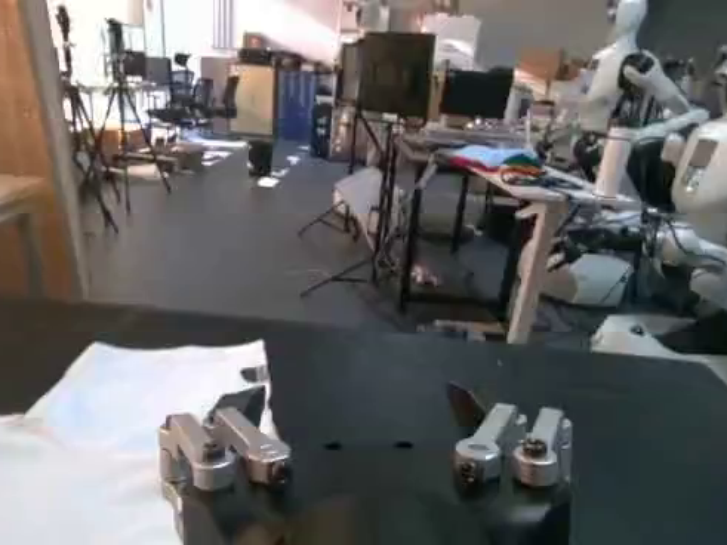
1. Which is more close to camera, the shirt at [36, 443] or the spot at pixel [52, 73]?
the shirt at [36, 443]
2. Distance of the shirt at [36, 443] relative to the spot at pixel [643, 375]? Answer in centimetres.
59.6 cm
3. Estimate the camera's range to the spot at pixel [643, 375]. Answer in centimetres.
54.9 cm
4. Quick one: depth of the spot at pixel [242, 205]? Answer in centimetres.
408.7 cm
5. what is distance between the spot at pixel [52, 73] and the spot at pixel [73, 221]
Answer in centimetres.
30.5 cm
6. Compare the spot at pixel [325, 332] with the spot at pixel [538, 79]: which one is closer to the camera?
the spot at pixel [325, 332]
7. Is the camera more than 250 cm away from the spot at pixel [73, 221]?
nope
